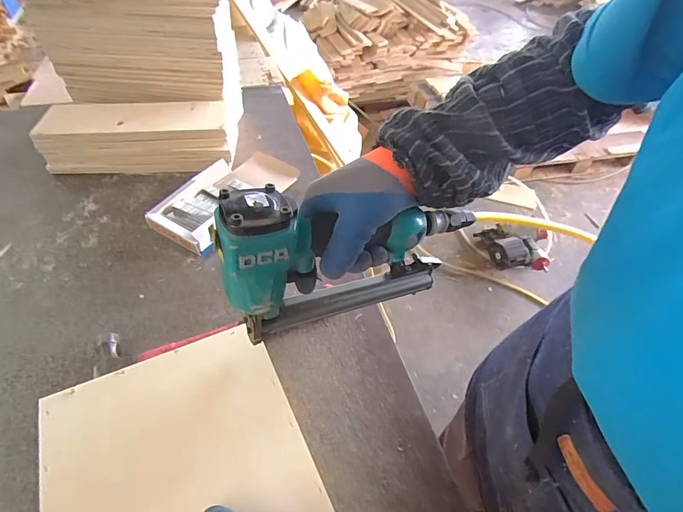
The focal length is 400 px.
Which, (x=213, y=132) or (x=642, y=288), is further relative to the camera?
(x=213, y=132)

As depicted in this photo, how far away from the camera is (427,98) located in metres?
2.305

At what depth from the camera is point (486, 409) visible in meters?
0.584

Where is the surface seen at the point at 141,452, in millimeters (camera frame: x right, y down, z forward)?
(-172, 169, 341)

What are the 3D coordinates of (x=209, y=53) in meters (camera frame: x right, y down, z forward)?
(-0.264, -0.405, 0.791)

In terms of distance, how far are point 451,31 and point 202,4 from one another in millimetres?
2078

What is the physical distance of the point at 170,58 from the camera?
0.794 metres

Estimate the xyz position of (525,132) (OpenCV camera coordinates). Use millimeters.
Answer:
(172, -116, 371)

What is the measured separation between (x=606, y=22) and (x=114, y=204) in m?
0.760

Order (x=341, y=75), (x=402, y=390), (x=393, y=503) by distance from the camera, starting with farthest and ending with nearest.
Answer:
(x=341, y=75) > (x=402, y=390) > (x=393, y=503)

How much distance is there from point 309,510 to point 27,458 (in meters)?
0.350

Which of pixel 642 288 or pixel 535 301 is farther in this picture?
pixel 535 301

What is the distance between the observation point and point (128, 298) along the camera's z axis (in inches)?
23.37

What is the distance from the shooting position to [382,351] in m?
0.564

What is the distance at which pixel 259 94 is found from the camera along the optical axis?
1029 millimetres

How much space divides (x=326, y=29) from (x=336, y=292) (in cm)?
248.4

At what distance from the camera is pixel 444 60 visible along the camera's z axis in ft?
8.159

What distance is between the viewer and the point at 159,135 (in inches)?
29.79

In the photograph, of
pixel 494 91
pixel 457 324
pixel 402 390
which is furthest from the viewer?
pixel 457 324

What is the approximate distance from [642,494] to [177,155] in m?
0.823

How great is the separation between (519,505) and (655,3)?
1.665 feet

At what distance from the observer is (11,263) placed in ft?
2.081

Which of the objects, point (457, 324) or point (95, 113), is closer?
point (95, 113)
